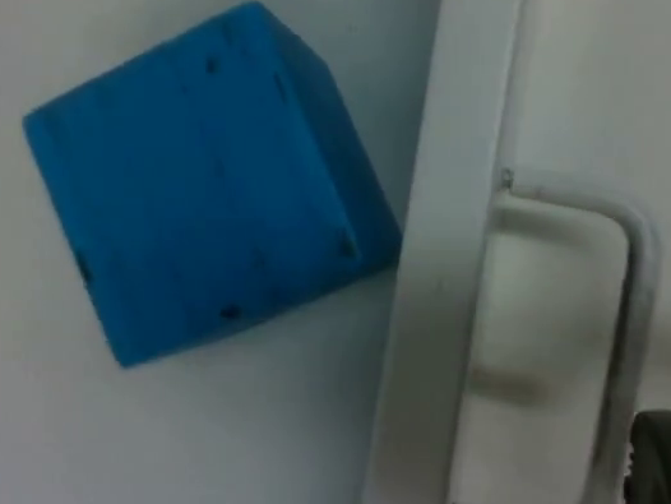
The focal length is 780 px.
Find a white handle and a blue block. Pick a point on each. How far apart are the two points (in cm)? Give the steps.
White handle: pixel (630, 317), depth ≈ 16.8 cm
Blue block: pixel (204, 240), depth ≈ 14.5 cm
Difference across the image ≈ 8.8 cm
Depth difference = 16.8 - 14.5 = 2.3 cm
Straight-line distance = √(difference across the image² + depth difference²) = √(8.8² + 2.3²) = 9.1 cm
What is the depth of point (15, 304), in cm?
21.9
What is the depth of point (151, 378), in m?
0.204
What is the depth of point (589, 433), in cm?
16.9
